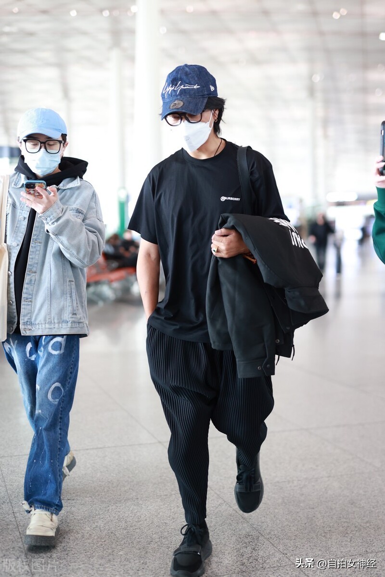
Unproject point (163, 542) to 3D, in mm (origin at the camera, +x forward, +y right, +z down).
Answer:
(3014, -132, 1175)

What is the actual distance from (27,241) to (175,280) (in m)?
0.81

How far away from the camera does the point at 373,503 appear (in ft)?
11.5

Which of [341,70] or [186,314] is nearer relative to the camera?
[186,314]

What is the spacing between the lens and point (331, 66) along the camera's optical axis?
2862cm

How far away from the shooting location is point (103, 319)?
11336 millimetres

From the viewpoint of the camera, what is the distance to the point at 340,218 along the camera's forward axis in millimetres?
71062

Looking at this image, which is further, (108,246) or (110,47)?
(110,47)

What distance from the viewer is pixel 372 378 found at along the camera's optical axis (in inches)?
257

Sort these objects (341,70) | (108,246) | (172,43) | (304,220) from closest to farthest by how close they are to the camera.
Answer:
1. (108,246)
2. (172,43)
3. (341,70)
4. (304,220)

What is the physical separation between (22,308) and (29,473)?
2.55 feet

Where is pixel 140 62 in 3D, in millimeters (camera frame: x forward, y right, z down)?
(14727, -1168, -5113)

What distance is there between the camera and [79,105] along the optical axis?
121 ft

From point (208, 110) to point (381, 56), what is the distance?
2641 cm

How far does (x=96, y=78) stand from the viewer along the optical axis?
3025 centimetres

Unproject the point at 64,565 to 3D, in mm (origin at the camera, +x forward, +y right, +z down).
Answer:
(2775, -546, 1181)

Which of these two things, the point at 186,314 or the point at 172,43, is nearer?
the point at 186,314

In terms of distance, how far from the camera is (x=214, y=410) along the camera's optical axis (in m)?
2.92

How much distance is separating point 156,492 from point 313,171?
3941cm

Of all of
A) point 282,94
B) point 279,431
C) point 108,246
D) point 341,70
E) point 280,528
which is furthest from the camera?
point 282,94

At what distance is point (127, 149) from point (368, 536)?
170 ft

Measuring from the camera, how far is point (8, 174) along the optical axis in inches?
128

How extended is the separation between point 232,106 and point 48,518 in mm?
37248
